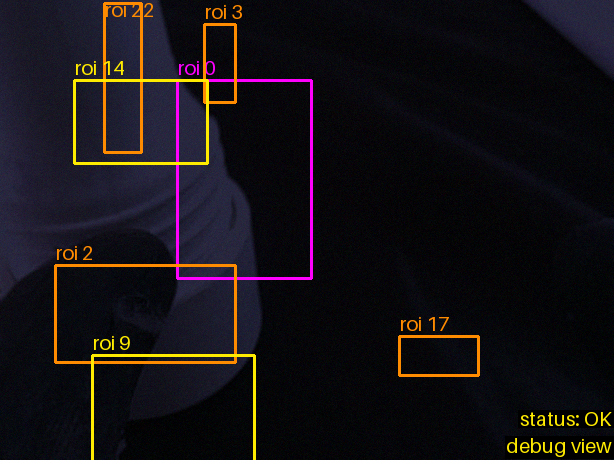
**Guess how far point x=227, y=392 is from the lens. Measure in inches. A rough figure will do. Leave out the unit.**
7

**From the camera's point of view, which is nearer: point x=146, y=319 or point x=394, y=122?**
point x=146, y=319

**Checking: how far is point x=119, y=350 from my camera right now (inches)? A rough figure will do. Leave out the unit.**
3

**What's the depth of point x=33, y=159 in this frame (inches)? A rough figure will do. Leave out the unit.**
4

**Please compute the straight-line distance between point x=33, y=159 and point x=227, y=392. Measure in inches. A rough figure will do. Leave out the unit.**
3

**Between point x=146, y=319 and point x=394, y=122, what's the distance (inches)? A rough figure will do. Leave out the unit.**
7

